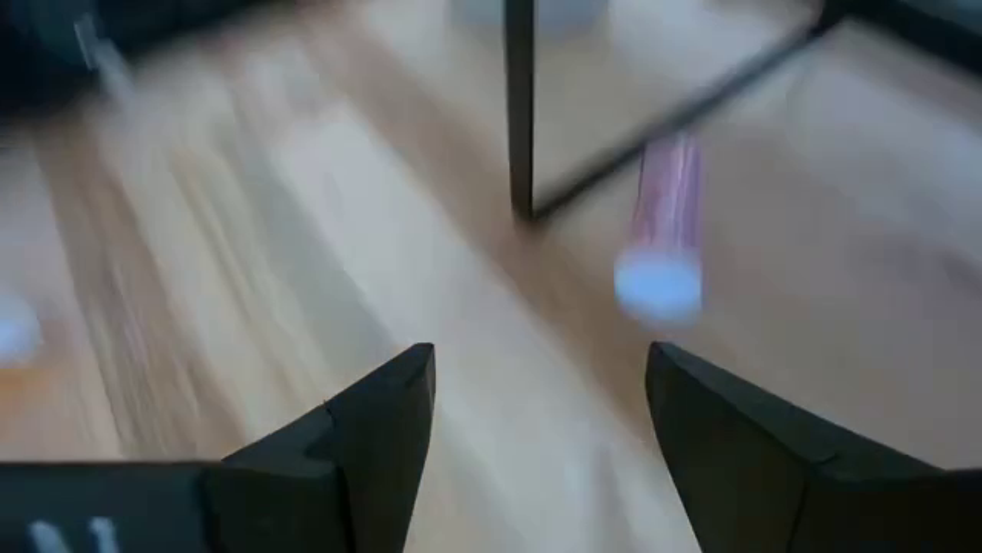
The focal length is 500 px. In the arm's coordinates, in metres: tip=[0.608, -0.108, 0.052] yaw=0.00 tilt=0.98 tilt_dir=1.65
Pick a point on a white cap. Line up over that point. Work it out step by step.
White cap: at (655, 275)
Spot straight below the gripper: (551, 434)
Error right in the image ≈ 0.040 m
Error up in the image ≈ 0.055 m
Image right, in the arm's axes = (cos(yaw), sin(yaw)) = (cos(0.00), sin(0.00)) = (1.000, 0.000)
Image up, in the arm's axes = (-sin(yaw), cos(yaw)) = (0.000, 1.000)
Move = error right × image right + error up × image up = 0.040 × (1.000, 0.000) + 0.055 × (0.000, 1.000) = (0.040, 0.055) m
New position = tip + move = (0.608, -0.108) + (0.040, 0.055) = (0.648, -0.053) m
Length of the move = √(0.040² + 0.055²) = 0.068 m
Lined up before the move (within 0.02 m)? 0.068 ≥ 0.02, so no
